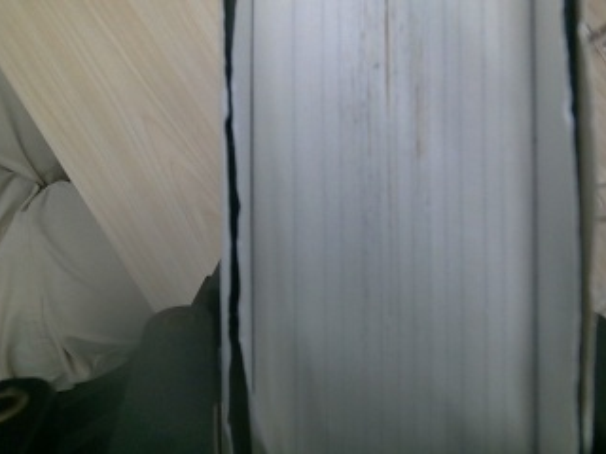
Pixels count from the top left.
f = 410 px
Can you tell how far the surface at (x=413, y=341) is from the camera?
~6.2 cm.
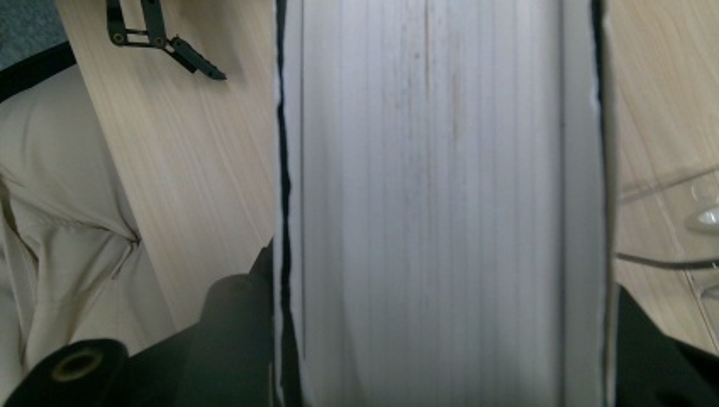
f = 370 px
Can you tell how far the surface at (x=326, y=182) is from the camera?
~6.3 cm.
